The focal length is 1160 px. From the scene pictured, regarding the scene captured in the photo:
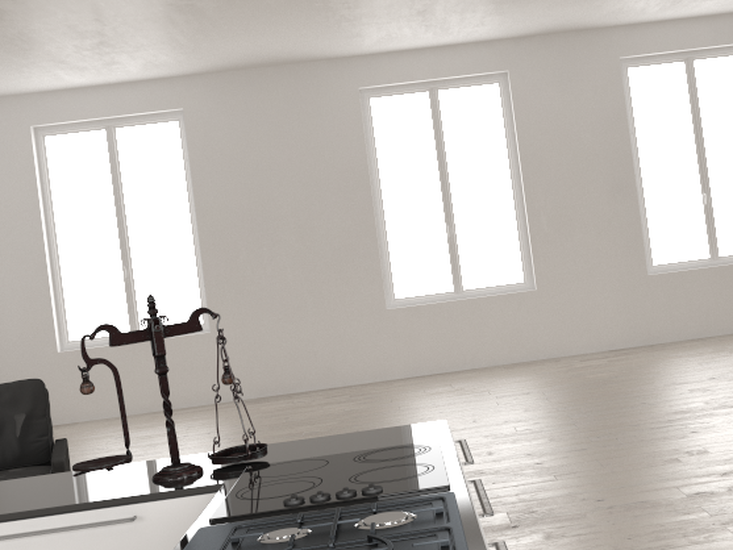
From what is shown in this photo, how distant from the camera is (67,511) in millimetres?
2947

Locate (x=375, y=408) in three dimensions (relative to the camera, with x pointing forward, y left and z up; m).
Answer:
(11.21, -0.10, -1.27)

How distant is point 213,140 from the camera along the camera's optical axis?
1373 cm

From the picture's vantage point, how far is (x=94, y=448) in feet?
36.8

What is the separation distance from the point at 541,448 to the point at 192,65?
7.05 meters

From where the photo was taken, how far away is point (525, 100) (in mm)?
13629

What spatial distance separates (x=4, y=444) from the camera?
683 cm

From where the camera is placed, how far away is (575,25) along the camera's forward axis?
13.2 m

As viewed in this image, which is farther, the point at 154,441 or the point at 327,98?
the point at 327,98

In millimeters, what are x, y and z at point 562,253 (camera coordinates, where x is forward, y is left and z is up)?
(13637, -2322, 257)

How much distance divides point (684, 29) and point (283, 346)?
19.9 ft

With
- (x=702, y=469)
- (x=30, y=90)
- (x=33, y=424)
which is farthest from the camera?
(x=30, y=90)

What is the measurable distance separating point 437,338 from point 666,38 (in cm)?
451

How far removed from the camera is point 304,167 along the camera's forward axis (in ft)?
45.0

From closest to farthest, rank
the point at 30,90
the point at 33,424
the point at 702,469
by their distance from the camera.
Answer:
the point at 702,469
the point at 33,424
the point at 30,90

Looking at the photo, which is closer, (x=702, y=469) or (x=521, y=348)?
(x=702, y=469)

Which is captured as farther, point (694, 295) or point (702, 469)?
point (694, 295)

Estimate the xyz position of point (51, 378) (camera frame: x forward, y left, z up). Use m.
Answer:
(13.81, 3.58, -1.17)

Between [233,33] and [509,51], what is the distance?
11.9ft

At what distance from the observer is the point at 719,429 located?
7.53m

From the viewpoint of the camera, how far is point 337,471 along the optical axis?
2.83m

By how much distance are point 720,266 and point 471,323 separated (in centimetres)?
306

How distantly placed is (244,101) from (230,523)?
11.6m
